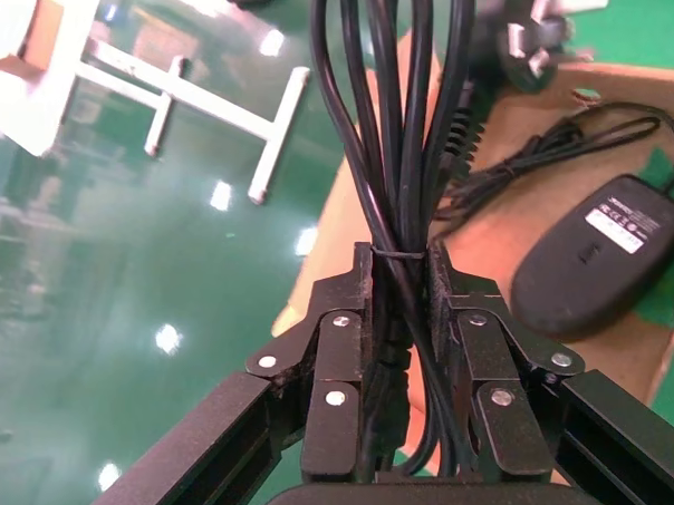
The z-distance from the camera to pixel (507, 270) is 30.7 cm.
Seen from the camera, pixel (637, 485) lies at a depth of 8.2 cm.
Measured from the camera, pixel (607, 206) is 25.2 cm away.
